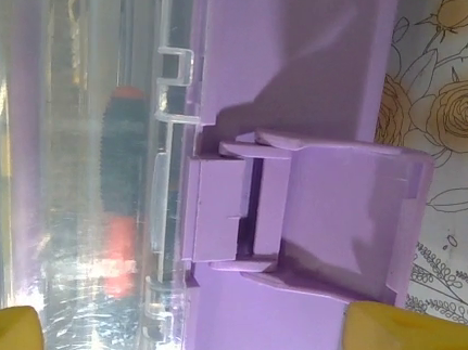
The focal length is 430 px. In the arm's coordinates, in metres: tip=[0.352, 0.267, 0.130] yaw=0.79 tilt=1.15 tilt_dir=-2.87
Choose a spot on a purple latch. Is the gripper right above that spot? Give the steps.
Purple latch: pixel (272, 218)
Spot straight below the gripper: (358, 291)
Offset right in the picture ≈ -0.016 m
Offset up in the picture ≈ 0.021 m
Picture right, in the arm's axes = (cos(yaw), sin(yaw)) = (cos(0.79), sin(0.79)) = (0.704, 0.710)
Picture up, in the arm's axes = (-sin(yaw), cos(yaw)) = (-0.710, 0.704)
Move = offset right × picture right + offset up × picture up = -0.016 × (0.704, 0.710) + 0.021 × (-0.710, 0.704) = (-0.026, 0.003) m
Goal = tip + move = (0.352, 0.267) + (-0.026, 0.003) = (0.326, 0.270) m
Distance to move = √((-0.026)² + 0.003²) = 0.026 m
Lined up (within 0.02 m)? 0.026 ≥ 0.02, so no
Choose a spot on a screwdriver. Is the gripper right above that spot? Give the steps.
Screwdriver: pixel (122, 153)
Spot straight below the gripper: (358, 291)
Offset right in the picture ≈ -0.030 m
Offset up in the picture ≈ 0.039 m
Picture right, in the arm's axes = (cos(yaw), sin(yaw)) = (cos(0.79), sin(0.79)) = (0.704, 0.710)
Picture up, in the arm's axes = (-sin(yaw), cos(yaw)) = (-0.710, 0.704)
Move = offset right × picture right + offset up × picture up = -0.030 × (0.704, 0.710) + 0.039 × (-0.710, 0.704) = (-0.049, 0.006) m
Goal = tip + move = (0.352, 0.267) + (-0.049, 0.006) = (0.303, 0.273) m
Distance to move = √((-0.049)² + 0.006²) = 0.049 m
Lined up (within 0.02 m)? 0.049 ≥ 0.02, so no
